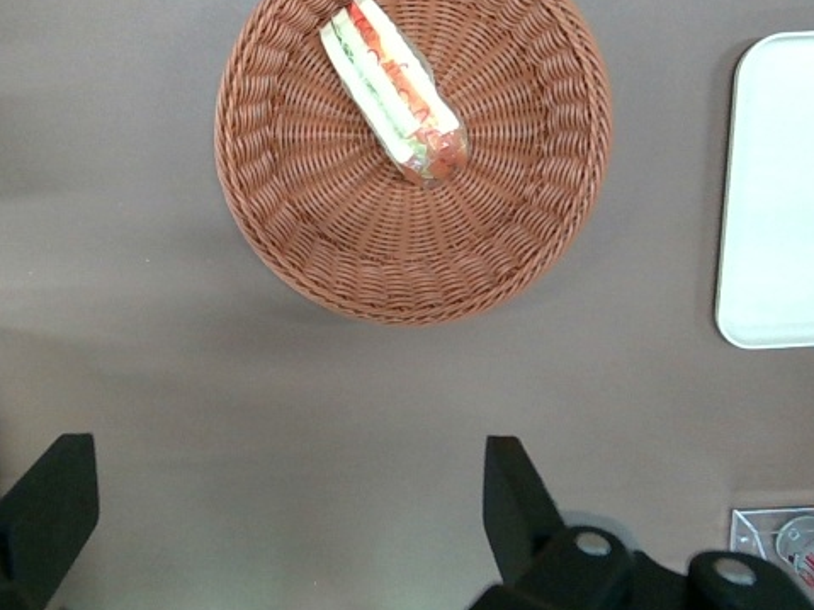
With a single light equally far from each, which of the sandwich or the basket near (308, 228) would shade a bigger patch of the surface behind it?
the basket

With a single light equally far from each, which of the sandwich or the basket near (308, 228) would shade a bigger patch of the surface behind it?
the basket

